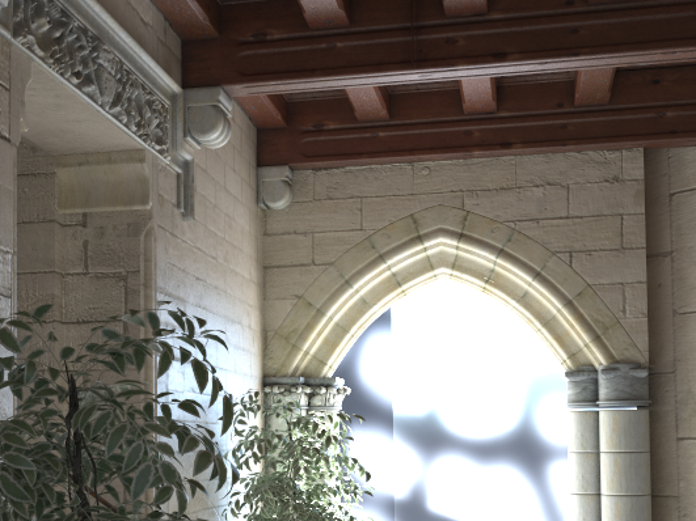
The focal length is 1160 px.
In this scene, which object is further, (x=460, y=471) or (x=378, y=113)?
(x=460, y=471)

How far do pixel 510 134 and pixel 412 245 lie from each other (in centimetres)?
80

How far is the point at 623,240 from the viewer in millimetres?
6491

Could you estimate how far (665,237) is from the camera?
21.8ft

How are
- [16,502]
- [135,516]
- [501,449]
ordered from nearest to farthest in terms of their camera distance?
[16,502] < [135,516] < [501,449]

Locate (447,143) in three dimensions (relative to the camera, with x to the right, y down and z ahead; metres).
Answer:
(0.54, -0.64, 6.59)

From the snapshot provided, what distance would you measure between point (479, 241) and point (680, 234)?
1.09 m

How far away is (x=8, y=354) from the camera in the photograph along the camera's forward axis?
10.9 feet

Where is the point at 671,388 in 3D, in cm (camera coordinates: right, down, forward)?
(177, 71, 649)

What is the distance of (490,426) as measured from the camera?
828 cm

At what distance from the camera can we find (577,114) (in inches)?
256

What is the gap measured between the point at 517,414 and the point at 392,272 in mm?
2021

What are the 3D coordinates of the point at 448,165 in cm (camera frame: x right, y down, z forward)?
(56, -53, 670)

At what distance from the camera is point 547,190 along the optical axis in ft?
21.6

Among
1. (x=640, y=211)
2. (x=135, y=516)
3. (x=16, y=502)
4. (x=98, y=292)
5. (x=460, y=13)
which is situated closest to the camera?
(x=16, y=502)

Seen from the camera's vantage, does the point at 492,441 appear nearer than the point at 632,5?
No

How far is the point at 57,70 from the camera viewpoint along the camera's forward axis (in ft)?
12.5

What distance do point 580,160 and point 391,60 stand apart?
1.83 meters

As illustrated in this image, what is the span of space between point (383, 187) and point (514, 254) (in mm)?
833

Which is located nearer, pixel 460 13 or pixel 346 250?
pixel 460 13

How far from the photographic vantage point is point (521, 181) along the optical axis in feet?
21.7

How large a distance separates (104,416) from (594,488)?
4751 mm

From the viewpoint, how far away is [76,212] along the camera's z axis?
188 inches
